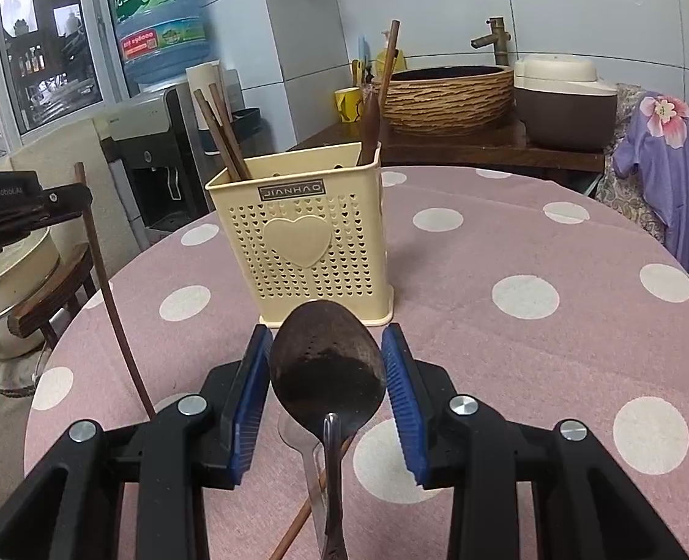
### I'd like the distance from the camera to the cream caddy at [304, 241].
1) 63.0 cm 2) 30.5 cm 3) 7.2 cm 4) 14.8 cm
2)

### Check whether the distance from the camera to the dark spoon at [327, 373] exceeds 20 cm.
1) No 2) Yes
1)

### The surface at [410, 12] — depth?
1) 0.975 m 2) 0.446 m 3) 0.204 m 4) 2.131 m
1)

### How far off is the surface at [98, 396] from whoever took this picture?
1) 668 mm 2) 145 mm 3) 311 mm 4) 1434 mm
3)

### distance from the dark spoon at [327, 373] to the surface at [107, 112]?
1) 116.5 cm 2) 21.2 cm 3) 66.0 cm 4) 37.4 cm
1)

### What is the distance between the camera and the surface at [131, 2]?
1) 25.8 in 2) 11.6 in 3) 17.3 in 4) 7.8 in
1)

